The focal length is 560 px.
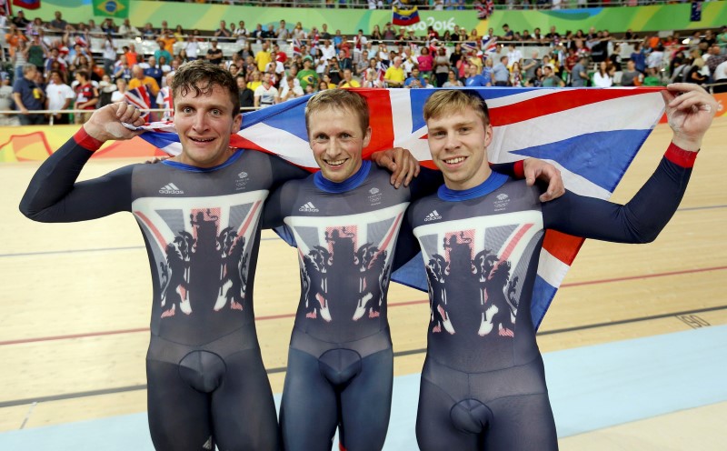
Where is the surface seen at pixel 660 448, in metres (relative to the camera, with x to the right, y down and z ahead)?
(1.68, 1.26, 3.18)

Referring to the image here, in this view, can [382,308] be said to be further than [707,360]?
No

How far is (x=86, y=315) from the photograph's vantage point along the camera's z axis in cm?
512

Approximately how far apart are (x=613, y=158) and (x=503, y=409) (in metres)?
1.42

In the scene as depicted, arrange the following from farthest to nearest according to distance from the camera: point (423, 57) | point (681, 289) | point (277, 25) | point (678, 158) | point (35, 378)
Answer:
point (277, 25)
point (423, 57)
point (681, 289)
point (35, 378)
point (678, 158)

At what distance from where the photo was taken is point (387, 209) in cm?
260

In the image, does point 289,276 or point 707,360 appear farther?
point 289,276

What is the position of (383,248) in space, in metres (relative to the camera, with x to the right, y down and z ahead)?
(0.09, 0.11, 2.59)

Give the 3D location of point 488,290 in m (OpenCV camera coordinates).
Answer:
(0.53, 0.28, 2.38)

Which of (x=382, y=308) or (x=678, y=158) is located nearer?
(x=678, y=158)

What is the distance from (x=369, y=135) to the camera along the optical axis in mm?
2670

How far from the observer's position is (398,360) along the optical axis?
4320 mm

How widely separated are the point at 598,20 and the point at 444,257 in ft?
83.5

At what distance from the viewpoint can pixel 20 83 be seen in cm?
1204

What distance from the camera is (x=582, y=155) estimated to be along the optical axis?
114 inches

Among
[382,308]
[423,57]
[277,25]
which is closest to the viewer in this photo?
[382,308]

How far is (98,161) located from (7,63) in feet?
15.2

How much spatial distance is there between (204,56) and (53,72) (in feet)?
15.8

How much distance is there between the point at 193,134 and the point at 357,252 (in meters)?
0.90

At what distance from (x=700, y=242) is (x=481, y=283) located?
563 cm

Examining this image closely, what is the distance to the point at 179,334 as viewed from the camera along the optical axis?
8.27 ft

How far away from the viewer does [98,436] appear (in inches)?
133

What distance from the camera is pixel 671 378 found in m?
3.92
